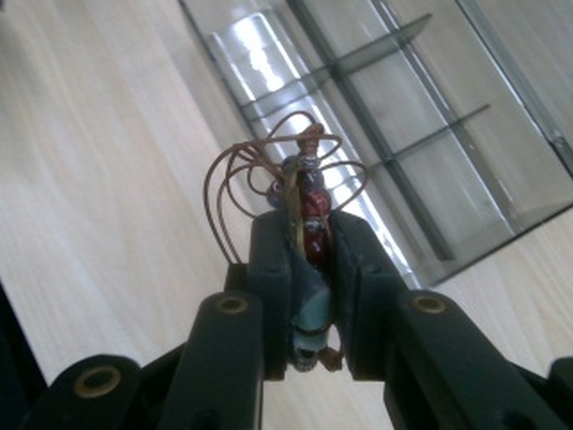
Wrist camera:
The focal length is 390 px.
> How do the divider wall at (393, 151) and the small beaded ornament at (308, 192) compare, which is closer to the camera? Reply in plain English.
Between the small beaded ornament at (308, 192) and the divider wall at (393, 151), the nearer to the camera turns out to be the small beaded ornament.
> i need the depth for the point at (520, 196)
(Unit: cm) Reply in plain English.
The point at (520, 196) sits 22.8 cm from the camera.
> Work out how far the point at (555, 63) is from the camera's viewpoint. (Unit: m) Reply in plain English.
The distance from the camera to the point at (555, 63) is 0.242 m.
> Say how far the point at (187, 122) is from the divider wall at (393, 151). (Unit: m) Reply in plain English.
The point at (187, 122) and the divider wall at (393, 151) sit about 0.120 m from each other.
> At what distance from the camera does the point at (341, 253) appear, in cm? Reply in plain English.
The range from the camera to the point at (341, 253) is 8.6 cm.
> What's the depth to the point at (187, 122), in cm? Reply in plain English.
The point at (187, 122) has a depth from the camera of 22.4 cm.
